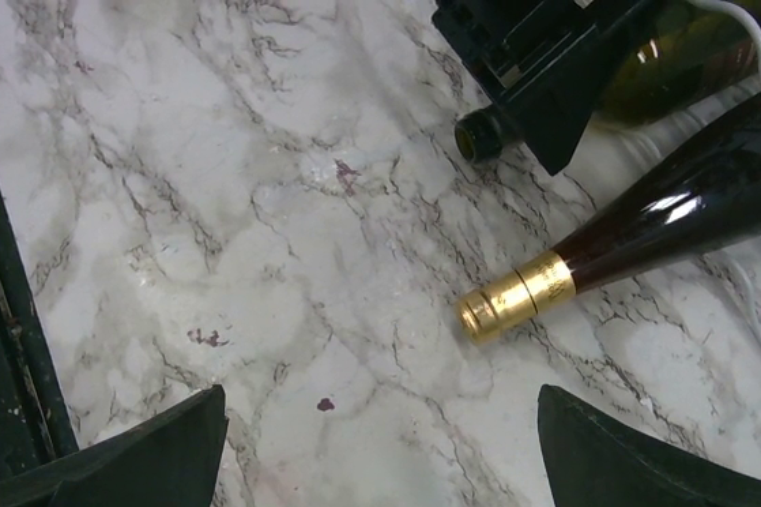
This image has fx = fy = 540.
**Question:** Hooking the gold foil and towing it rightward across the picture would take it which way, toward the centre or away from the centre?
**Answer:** away from the centre

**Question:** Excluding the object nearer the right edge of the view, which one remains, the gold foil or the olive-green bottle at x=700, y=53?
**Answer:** the gold foil

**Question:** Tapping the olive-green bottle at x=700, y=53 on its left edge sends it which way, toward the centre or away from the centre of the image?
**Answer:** away from the centre

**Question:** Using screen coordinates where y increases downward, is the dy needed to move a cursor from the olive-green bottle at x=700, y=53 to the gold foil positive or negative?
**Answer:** positive

